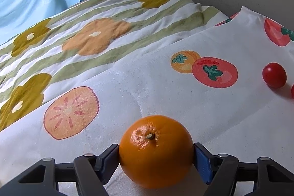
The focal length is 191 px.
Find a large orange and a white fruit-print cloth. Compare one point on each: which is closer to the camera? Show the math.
Large orange: at (156, 152), depth ≈ 12.0 cm
White fruit-print cloth: at (134, 91), depth ≈ 22.9 cm
Comparison: 12.0 < 22.9
Answer: large orange
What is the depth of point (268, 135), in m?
0.168
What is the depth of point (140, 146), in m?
0.124
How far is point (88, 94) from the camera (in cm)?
23.5
